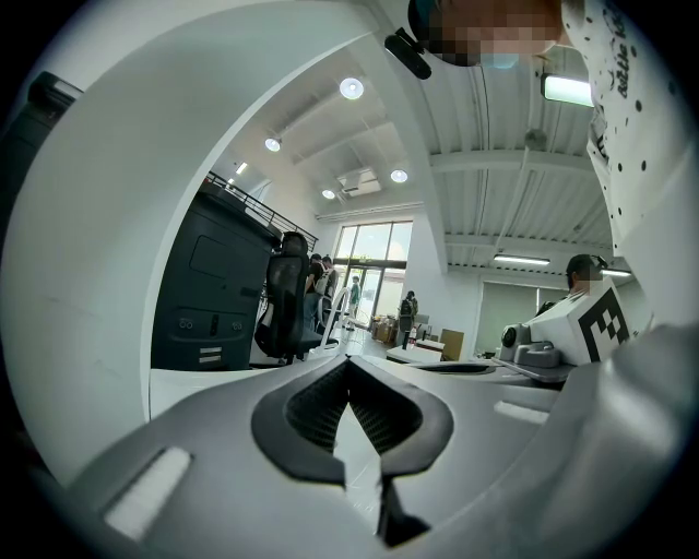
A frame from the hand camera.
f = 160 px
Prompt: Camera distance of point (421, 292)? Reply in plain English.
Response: I'd say 461 cm.

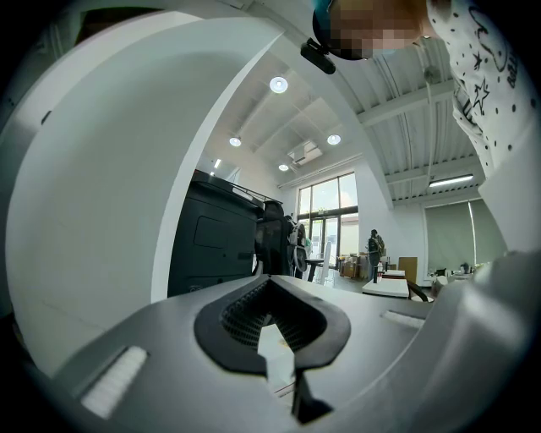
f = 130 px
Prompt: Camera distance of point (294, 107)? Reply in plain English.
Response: I'd say 368 cm.

